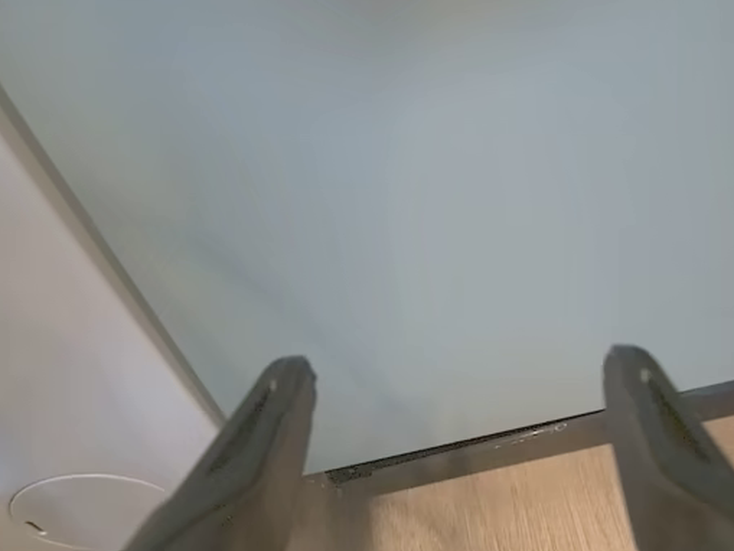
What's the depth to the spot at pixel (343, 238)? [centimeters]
34.6 centimeters
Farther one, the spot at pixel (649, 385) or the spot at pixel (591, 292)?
the spot at pixel (591, 292)
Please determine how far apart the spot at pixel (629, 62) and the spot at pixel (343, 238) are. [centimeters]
15.4 centimeters
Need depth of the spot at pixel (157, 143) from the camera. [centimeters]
30.3 centimeters
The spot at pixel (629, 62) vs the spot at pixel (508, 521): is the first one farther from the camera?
no
